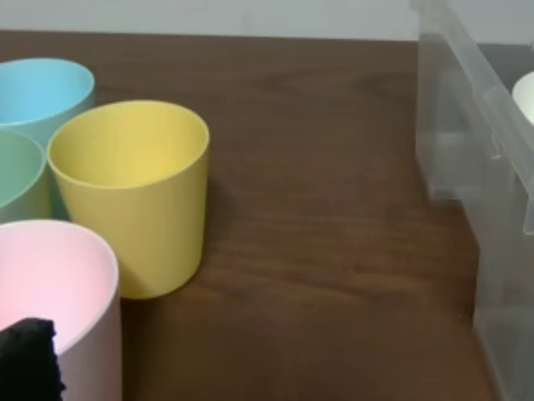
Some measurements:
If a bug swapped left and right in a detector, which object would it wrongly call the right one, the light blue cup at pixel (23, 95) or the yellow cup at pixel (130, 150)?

the light blue cup

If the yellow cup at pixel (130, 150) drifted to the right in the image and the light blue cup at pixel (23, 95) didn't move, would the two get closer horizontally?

no

